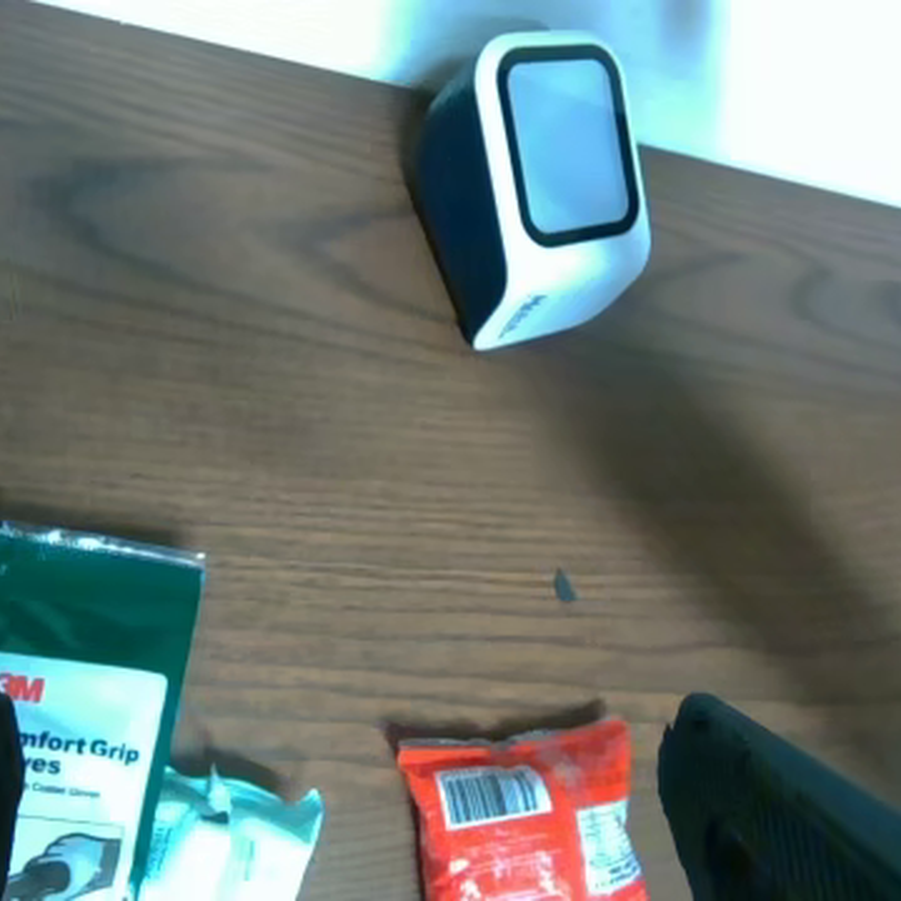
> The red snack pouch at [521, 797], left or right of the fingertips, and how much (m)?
Right 0.072 m
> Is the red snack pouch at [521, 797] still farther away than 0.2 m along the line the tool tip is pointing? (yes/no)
No
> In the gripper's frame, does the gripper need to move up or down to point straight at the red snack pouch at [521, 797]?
Down
